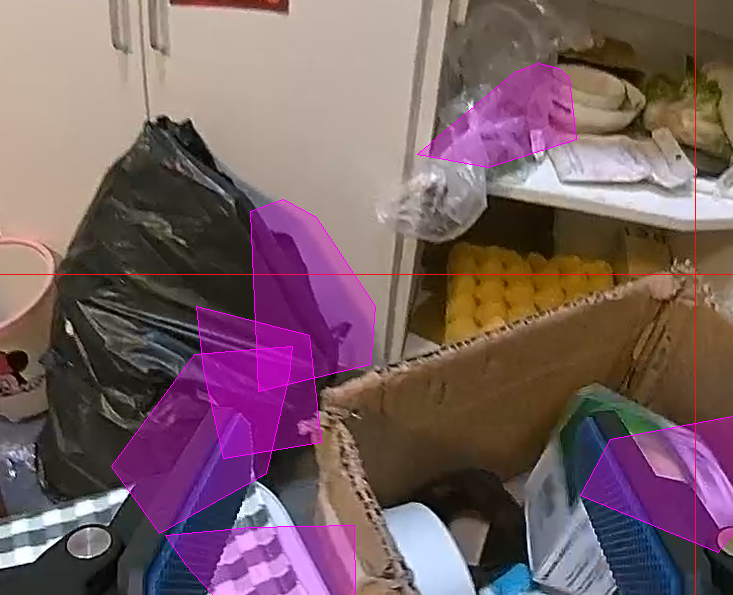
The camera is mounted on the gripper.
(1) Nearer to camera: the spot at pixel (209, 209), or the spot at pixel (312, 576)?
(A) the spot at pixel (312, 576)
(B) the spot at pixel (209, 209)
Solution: A
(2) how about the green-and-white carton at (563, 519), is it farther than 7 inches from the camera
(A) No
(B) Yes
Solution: B
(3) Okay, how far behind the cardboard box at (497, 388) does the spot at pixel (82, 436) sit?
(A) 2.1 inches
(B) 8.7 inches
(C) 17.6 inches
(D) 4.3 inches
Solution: C
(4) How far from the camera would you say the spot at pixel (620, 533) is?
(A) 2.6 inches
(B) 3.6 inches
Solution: B
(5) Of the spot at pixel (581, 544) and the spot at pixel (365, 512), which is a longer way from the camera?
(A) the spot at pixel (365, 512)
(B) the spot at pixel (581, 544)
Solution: B
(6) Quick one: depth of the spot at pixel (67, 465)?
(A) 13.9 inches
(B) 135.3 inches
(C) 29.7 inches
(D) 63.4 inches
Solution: C
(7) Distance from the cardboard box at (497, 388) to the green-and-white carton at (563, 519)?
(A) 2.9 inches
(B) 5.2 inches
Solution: A
